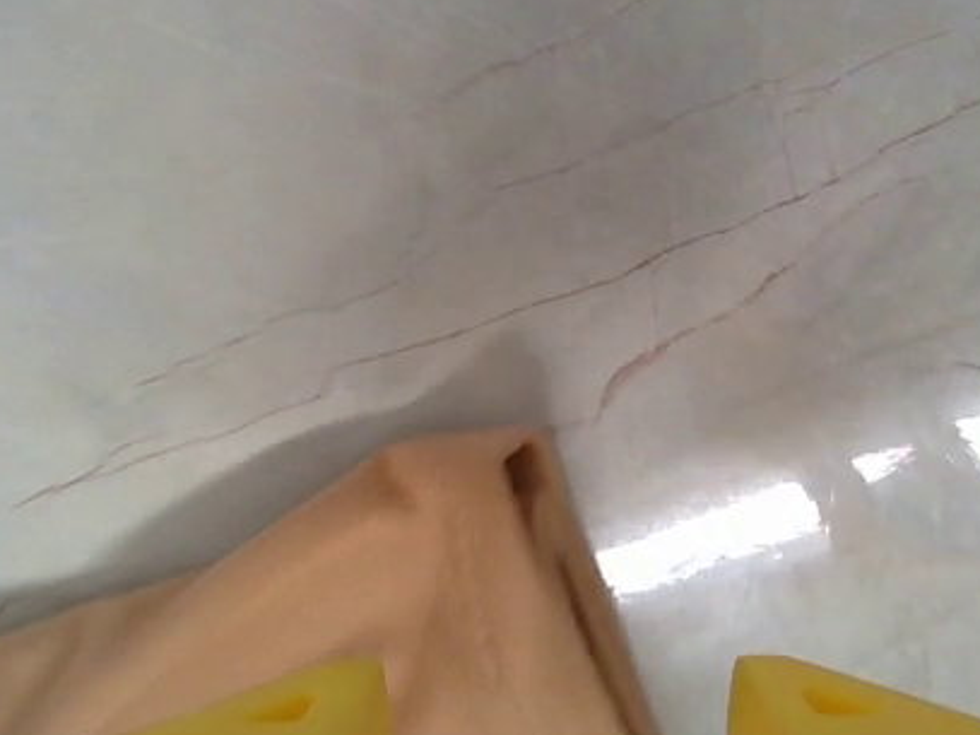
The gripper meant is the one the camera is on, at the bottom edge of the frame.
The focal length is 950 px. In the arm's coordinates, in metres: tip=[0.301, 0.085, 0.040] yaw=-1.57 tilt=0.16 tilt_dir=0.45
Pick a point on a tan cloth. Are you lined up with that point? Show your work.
Tan cloth: pixel (441, 562)
Where the gripper would land: (571, 541)
Gap right in the image: about -0.018 m
Gap up in the image: about -0.004 m
Image right, in the arm's axes = (cos(yaw), sin(yaw)) = (cos(-1.57), sin(-1.57)) = (0.001, -1.000)
Image up, in the arm's axes = (-sin(yaw), cos(yaw)) = (1.000, 0.001)
Move = gap right * image right + gap up * image up = -0.018 * (0.001, -1.000) + (-0.004) * (1.000, 0.001) = (-0.004, 0.018) m
Target = tip + move = (0.301, 0.085) + (-0.004, 0.018) = (0.297, 0.103) m
Length of the move = sqrt((-0.004)^2 + 0.018^2) = 0.018 m
Lined up (within 0.02 m)? 0.018 < 0.02, so yes
